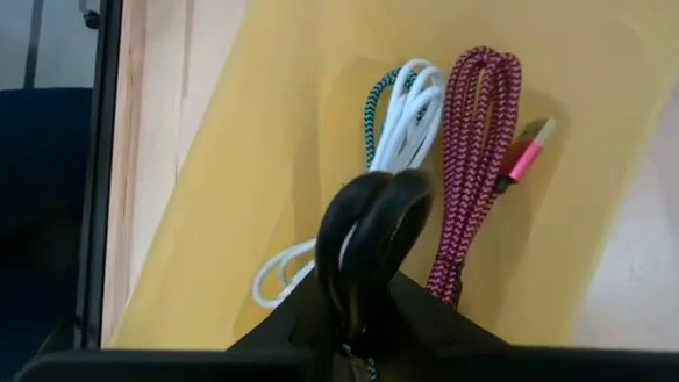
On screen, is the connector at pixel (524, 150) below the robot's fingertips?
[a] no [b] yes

a

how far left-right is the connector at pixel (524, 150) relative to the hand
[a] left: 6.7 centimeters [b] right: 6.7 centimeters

b

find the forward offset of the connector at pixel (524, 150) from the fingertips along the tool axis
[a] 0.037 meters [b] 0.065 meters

a

